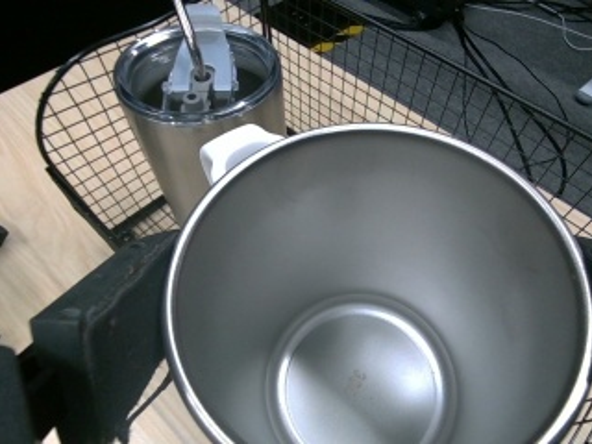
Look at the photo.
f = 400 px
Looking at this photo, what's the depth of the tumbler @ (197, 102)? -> 0.206 m
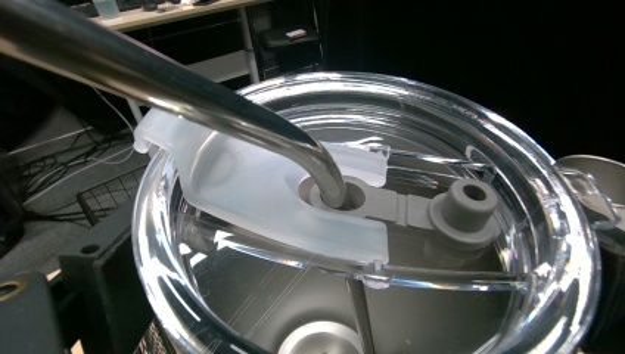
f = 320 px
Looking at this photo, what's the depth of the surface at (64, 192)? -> 1.620 m
